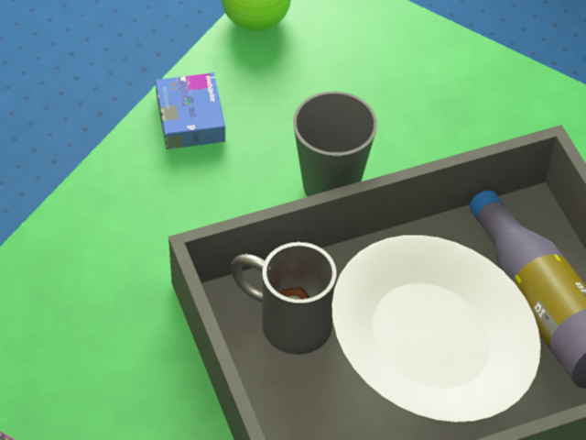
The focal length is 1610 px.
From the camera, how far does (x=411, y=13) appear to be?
1.753 metres

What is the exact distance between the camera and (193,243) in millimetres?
1475

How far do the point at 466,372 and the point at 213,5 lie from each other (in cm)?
134.9

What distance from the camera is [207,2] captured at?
8.688 feet

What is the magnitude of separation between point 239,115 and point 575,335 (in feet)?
1.456

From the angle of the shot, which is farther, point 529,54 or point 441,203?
point 529,54

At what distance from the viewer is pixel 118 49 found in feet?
8.469

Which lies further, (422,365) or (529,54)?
(529,54)

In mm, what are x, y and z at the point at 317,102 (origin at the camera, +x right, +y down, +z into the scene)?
(23, -113, 1556)

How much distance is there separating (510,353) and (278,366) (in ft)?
0.693

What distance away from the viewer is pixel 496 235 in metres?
1.529

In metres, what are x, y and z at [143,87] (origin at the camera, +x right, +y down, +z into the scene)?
(-0.235, -0.208, 2.533)

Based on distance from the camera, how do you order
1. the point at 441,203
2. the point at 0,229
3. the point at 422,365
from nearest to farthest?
the point at 422,365 < the point at 441,203 < the point at 0,229

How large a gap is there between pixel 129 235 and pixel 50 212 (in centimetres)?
8.3

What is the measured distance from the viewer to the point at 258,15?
1687mm

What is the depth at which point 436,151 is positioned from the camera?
5.368 ft

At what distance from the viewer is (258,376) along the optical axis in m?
1.468
